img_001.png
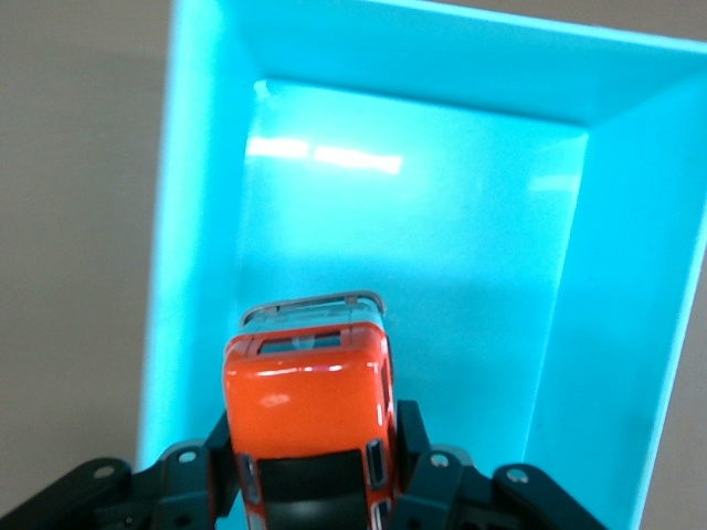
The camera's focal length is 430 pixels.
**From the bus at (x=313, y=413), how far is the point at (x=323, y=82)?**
The bus at (x=313, y=413) and the point at (x=323, y=82) sit about 22.3cm from each other.

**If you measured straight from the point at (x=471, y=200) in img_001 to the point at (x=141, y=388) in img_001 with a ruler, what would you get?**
The point at (x=471, y=200) in img_001 and the point at (x=141, y=388) in img_001 are 26.0cm apart.

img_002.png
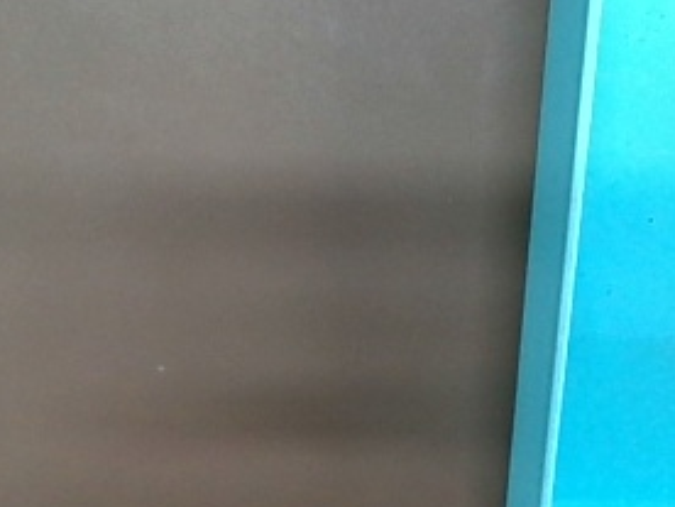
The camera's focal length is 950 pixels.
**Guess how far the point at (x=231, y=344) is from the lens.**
From where the picture was taken, the point at (x=231, y=344) is about 48.2cm away.

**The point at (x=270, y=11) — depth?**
Along the camera's viewing axis, the point at (x=270, y=11) is 45.3cm out.

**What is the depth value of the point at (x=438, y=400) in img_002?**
The z-distance from the camera to the point at (x=438, y=400) in img_002 is 49.2cm.

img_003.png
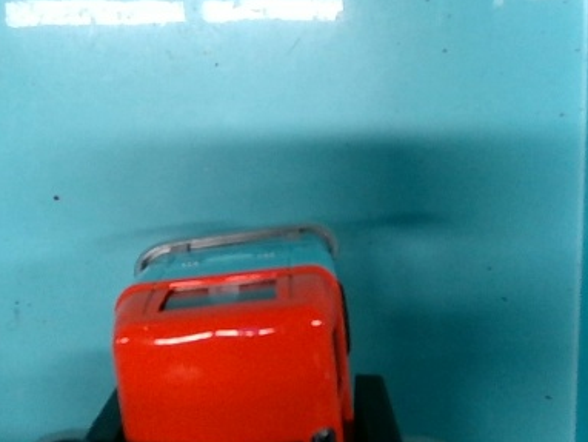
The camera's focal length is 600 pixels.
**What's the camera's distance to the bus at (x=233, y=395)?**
In camera coordinates, the bus at (x=233, y=395) has a depth of 12.1cm.

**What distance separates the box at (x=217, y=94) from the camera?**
The estimated depth of the box at (x=217, y=94) from the camera is 17.7cm.

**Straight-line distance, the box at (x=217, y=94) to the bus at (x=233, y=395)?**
The Euclidean distance from the box at (x=217, y=94) to the bus at (x=233, y=395) measures 9.3cm.

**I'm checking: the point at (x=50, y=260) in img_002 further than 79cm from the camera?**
no

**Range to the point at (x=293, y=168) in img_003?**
Measured from the camera, the point at (x=293, y=168) in img_003 is 18.3cm away.

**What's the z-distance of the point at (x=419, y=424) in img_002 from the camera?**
The distance between the lens and the point at (x=419, y=424) in img_002 is 49.4cm.

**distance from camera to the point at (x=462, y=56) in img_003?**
From the look of it, the point at (x=462, y=56) in img_003 is 17.6cm from the camera.

